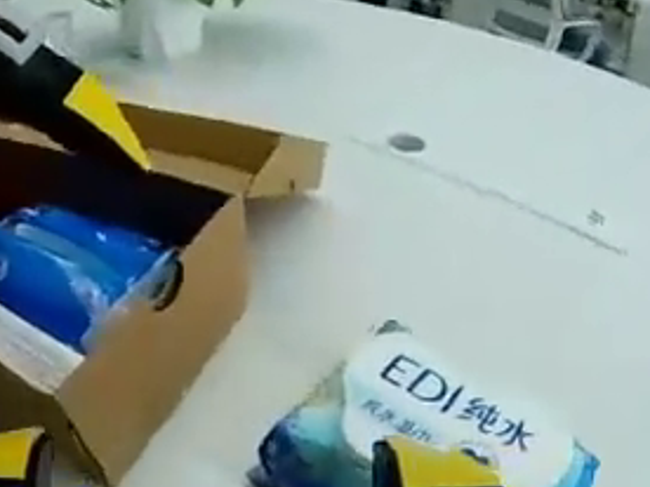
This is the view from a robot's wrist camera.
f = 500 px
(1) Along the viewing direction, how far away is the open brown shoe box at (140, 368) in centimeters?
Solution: 21.2 centimeters
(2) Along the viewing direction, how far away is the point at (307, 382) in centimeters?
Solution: 28.4 centimeters
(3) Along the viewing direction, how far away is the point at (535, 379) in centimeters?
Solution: 29.1 centimeters
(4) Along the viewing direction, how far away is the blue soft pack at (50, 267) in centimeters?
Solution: 25.4 centimeters
